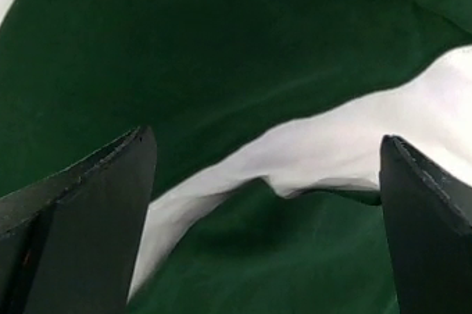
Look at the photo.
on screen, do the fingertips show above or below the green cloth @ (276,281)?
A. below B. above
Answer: B
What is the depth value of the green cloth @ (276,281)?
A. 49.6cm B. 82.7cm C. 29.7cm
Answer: C
